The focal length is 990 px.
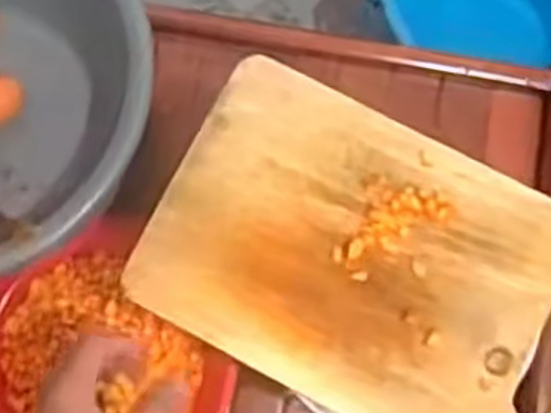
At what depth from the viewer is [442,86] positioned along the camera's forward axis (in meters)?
0.885

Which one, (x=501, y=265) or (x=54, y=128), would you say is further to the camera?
(x=54, y=128)

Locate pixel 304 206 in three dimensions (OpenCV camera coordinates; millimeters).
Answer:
(18, -1, 634)

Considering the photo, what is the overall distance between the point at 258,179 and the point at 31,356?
25.4 cm

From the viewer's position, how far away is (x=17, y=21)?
82.4 centimetres

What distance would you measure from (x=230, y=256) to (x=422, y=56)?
13.16 inches

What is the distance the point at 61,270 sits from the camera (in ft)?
2.583

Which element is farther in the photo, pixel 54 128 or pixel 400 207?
pixel 54 128

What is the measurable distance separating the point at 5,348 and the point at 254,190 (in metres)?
0.264

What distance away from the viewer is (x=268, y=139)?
25.00 inches

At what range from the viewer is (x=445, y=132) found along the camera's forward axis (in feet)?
2.871

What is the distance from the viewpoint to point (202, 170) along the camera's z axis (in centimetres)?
63.0

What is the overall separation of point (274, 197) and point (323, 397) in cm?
12.4

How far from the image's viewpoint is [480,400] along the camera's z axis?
62.0cm

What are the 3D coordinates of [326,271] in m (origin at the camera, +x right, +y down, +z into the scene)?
(0.031, 0.039, 0.621)

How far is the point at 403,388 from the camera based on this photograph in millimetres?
621

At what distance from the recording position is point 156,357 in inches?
30.52

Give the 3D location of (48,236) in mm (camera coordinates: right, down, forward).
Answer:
(-159, 21, 683)

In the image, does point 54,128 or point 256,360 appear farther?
point 54,128

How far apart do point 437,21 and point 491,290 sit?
0.705m

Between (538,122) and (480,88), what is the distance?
56mm
